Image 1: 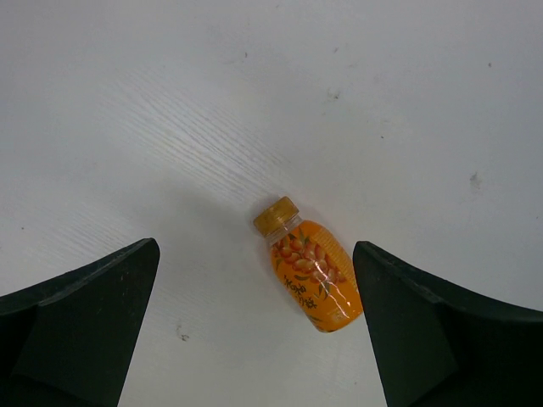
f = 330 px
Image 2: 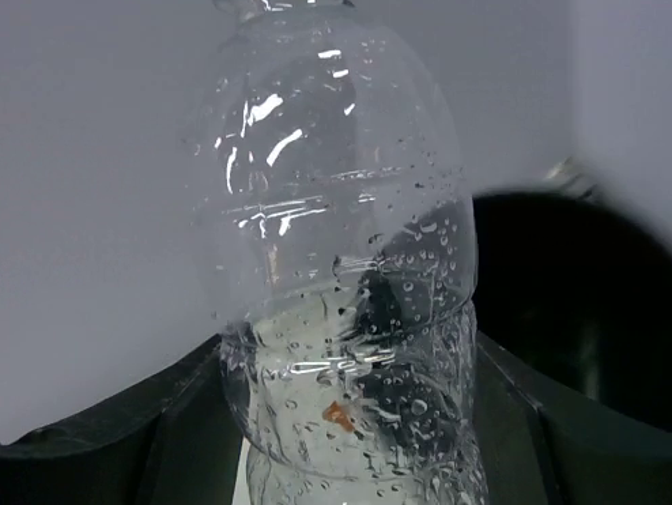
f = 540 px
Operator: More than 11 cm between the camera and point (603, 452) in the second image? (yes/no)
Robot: no
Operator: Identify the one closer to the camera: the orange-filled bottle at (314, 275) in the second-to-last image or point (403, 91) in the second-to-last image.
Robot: the orange-filled bottle at (314, 275) in the second-to-last image
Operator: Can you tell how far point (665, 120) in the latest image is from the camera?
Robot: 44.9 cm
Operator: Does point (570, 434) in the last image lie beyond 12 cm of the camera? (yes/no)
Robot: no
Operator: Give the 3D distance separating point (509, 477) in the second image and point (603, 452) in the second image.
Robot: 4.2 cm
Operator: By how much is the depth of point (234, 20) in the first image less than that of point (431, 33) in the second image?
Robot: 24.6 cm
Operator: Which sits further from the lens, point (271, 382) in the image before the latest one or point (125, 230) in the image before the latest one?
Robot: point (271, 382) in the image before the latest one
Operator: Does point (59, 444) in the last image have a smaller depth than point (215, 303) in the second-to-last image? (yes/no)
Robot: yes
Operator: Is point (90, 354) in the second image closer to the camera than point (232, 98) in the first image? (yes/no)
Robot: no
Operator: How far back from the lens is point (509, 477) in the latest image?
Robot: 9.9 cm
